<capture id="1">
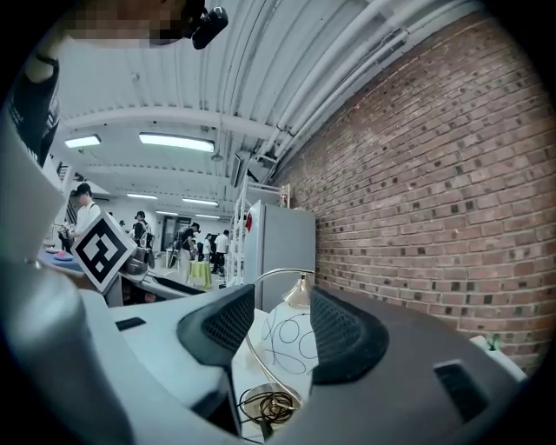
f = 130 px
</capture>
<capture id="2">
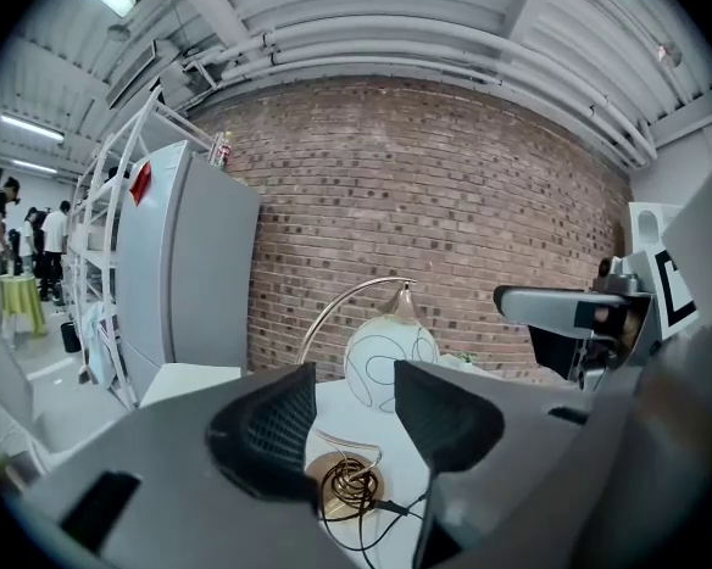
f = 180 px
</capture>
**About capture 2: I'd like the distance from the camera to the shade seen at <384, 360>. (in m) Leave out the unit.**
0.2

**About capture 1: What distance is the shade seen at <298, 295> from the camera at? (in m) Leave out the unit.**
0.2

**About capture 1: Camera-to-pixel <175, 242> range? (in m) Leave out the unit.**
2.5

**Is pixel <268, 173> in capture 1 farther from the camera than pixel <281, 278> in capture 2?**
yes

